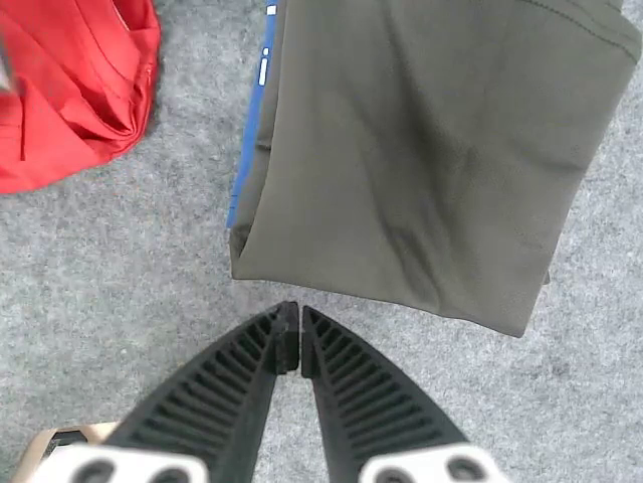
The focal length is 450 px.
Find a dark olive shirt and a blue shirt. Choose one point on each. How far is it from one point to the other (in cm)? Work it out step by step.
Dark olive shirt: pixel (433, 152), depth ≈ 20.8 cm
Blue shirt: pixel (249, 161), depth ≈ 22.7 cm
Difference across the image ≈ 8.8 cm
Depth difference = 22.7 - 20.8 = 1.9 cm
Distance = sqrt(difference across the image^2 + depth difference^2) = sqrt(8.8^2 + 1.9^2) = 9.0 cm
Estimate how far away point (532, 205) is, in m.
0.193
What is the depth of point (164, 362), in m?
0.266
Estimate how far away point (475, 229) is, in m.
0.205
